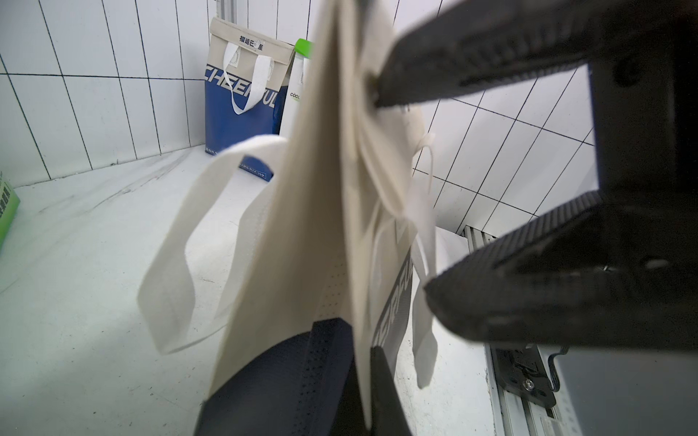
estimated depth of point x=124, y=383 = 0.208 meters
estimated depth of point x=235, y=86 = 0.502 meters
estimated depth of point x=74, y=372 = 0.205 meters
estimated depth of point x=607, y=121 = 0.081 meters
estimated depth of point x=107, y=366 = 0.213 meters
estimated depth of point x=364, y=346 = 0.081 meters
